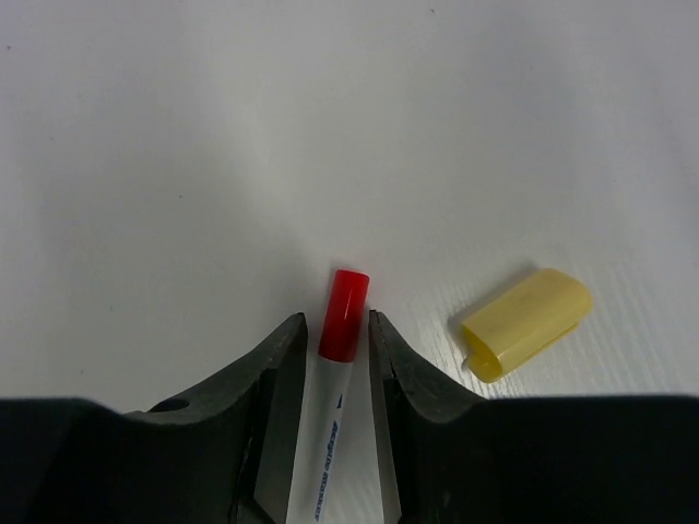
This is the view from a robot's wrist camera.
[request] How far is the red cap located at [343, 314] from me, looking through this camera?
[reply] The depth of the red cap located at [343, 314] is 0.145 m.
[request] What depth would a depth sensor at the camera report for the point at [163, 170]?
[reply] The point at [163, 170] appears at a camera distance of 0.154 m.
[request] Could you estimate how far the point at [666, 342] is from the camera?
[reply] The camera's distance to the point at [666, 342] comes out to 0.155 m.
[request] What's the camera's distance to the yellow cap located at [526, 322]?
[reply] The distance between the lens and the yellow cap located at [526, 322] is 0.137 m.
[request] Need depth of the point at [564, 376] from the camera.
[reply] Along the camera's viewing axis, the point at [564, 376] is 0.153 m out.
